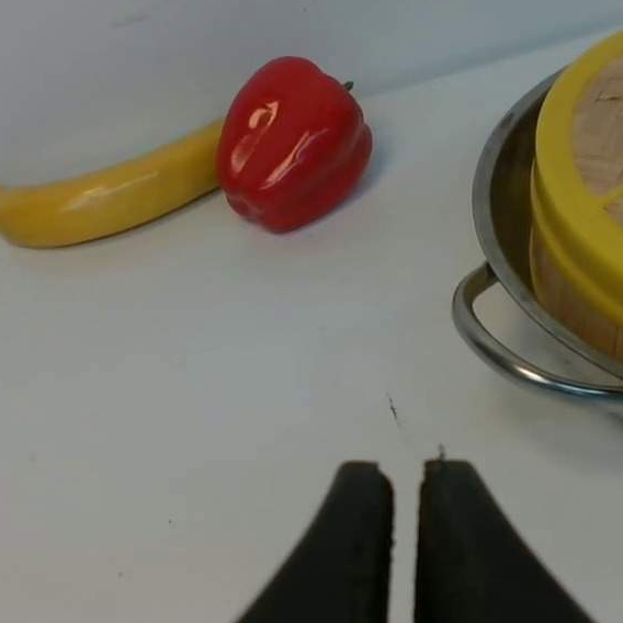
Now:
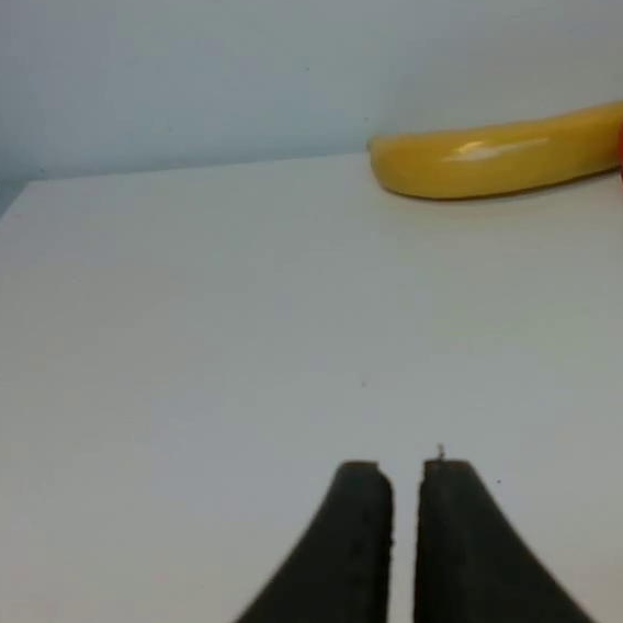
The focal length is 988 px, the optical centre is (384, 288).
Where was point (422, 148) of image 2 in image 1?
[40, 203]
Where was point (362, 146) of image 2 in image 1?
out of view
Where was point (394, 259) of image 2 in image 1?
[37, 319]
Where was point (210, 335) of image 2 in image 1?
out of view
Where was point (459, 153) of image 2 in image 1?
[78, 200]
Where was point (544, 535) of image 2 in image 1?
[213, 561]
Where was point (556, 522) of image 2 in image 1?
[221, 547]
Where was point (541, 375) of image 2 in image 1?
[189, 411]
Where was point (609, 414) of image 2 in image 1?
[249, 435]
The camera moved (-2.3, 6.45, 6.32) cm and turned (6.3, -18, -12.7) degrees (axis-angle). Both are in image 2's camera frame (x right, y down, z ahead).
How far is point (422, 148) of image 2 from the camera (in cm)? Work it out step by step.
Same point in image 1: (40, 203)
Lens distortion: small
With the camera's turn undone = (40, 203) rotated by (-6.3, 18, 12.7) degrees = (376, 278)
Disparity in y = 278 - 148 = 130 px
Pixels from centre = 278 - 288 = -10 px
Depth = (focal length · move down - pixels from centre · move ahead) / disparity = (988 · 6.45 - (-10) · 6.32) / 130 = (6372.6 - (-63.2)) / 130 = 6435.8 / 130 = 49.5 cm
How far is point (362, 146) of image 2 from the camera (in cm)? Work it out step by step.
Same point in image 1: out of view, so can't triangulate
Depth ≈ 57.8 cm
